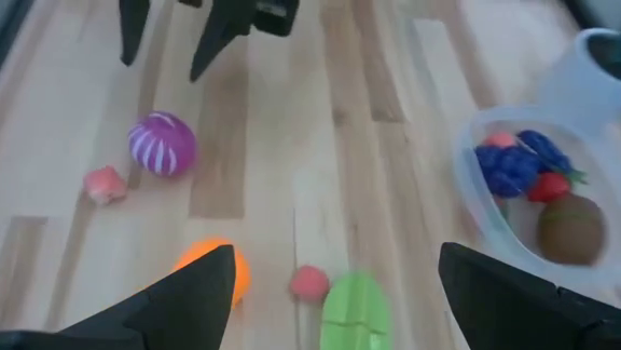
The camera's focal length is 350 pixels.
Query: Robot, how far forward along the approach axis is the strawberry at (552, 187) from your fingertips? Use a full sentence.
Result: The fingertips would draw level with the strawberry at (552, 187) after a forward move of 0.208 m.
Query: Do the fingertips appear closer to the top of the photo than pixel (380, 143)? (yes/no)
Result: No.
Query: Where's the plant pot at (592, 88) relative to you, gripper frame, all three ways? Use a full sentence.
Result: The hand-frame displacement from the fingertips to the plant pot at (592, 88) is 0.289 m right, 0.035 m up and 0.285 m forward.
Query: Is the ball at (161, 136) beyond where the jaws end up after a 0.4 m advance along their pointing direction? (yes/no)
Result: no
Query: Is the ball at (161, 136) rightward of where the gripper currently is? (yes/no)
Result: no
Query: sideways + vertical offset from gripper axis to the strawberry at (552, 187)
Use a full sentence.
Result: To center the strawberry at (552, 187) on the tool axis, the gripper moves 0.216 m right and 0.048 m down.
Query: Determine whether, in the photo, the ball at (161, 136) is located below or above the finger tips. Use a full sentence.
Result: In the photo, the ball at (161, 136) is above the finger tips.
